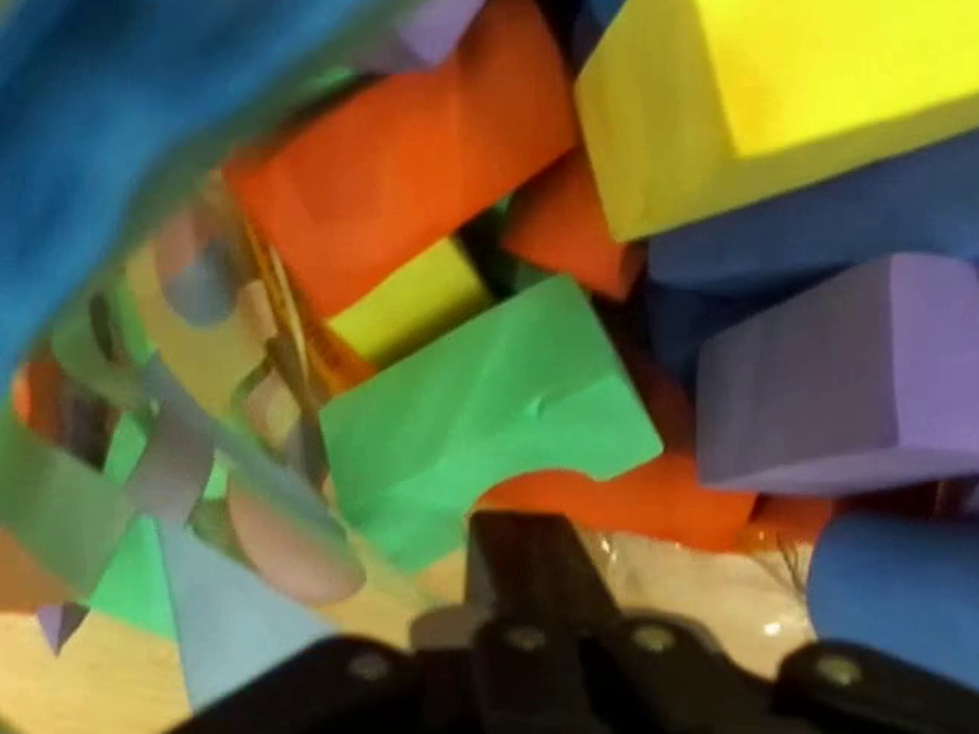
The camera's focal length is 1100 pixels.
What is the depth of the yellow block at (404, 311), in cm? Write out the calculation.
True size: about 3.7 cm
Edge pixels: (350, 347), (473, 268)
Apparent size = sqrt((473 - 350)^2 + (347 - 268)^2) = 146 px
Depth = focal length * true size / apparent size = 1100 * 3.7 / 146 = 27.9 cm
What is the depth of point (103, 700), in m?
0.43
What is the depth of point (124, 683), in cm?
42.9
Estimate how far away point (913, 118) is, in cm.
17.6
